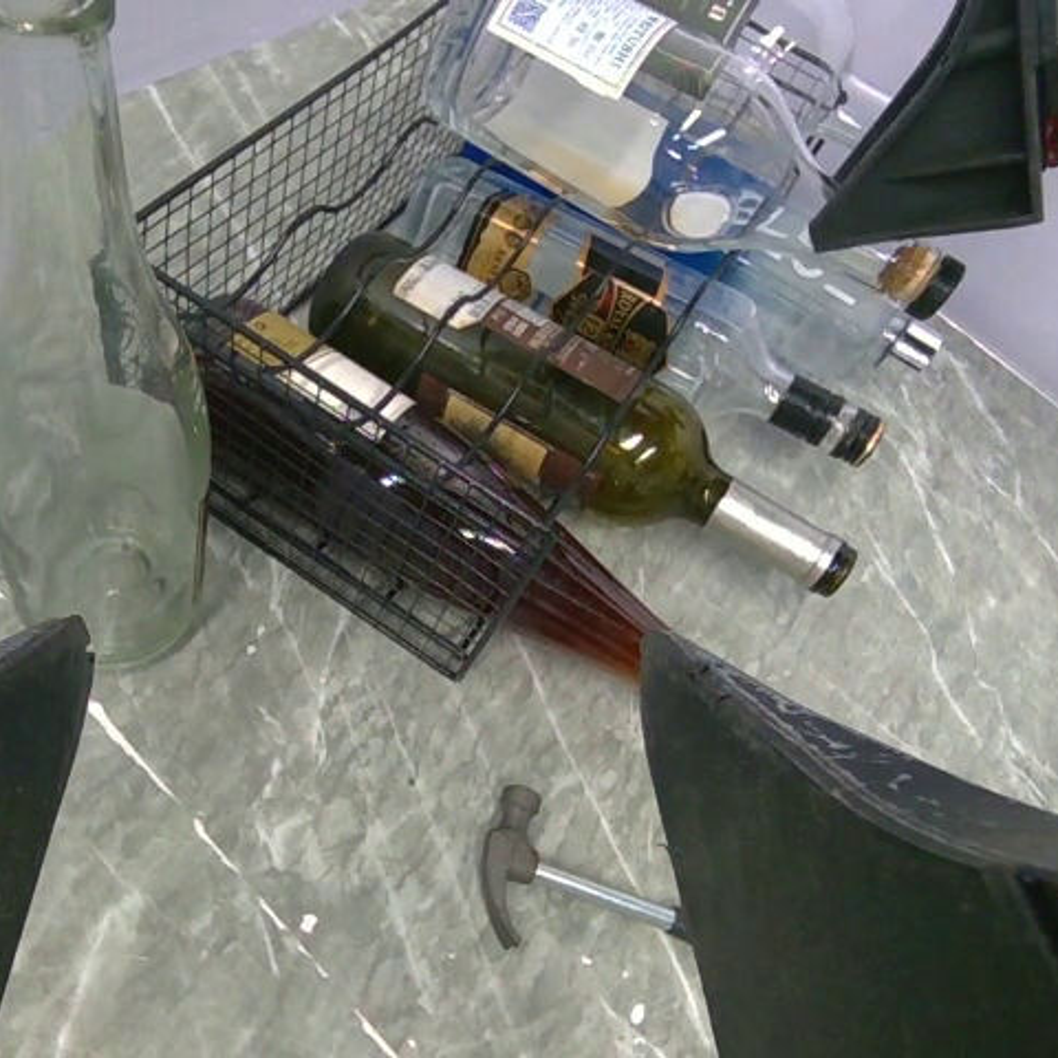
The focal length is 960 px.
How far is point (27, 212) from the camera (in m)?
0.233
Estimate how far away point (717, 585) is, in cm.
51.0
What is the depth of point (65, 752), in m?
0.140
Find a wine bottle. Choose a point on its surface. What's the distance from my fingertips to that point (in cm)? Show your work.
Where the fingertips would meet: at (361, 647), depth ≈ 14.9 cm
Wine bottle: at (446, 340), depth ≈ 46.1 cm
Forward = object depth − fingertip depth = 46.1 − 14.9 = 31.2 cm
Right of the fingertips ≈ 2.8 cm
Down from the fingertips ≈ -11.1 cm
Straight-line distance = √(forward² + right² + down²) = √(31.2² + 2.8² + (-11.1)²) = 33.2 cm
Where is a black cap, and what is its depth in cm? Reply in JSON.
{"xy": [951, 270], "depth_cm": 41.1}
